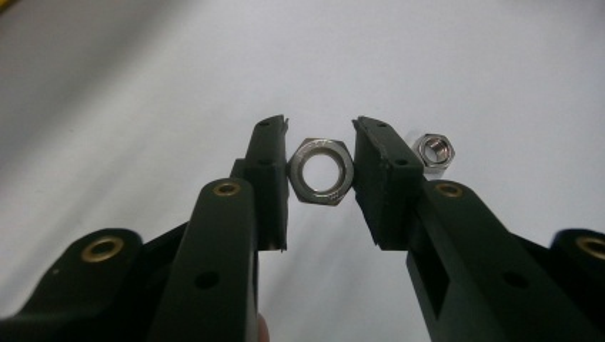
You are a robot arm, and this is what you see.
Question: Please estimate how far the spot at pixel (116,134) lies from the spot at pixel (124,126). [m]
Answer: Estimated: 0.006 meters.

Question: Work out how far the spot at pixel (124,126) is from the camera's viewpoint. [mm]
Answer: Its depth is about 172 millimeters.

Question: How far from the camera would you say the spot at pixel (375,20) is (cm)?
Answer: Looks like 20.7 centimeters.

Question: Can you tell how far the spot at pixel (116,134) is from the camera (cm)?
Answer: Close to 17.1 centimeters.

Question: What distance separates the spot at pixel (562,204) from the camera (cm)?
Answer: I'd say 18.8 centimeters.

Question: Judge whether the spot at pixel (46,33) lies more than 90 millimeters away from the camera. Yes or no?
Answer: Yes

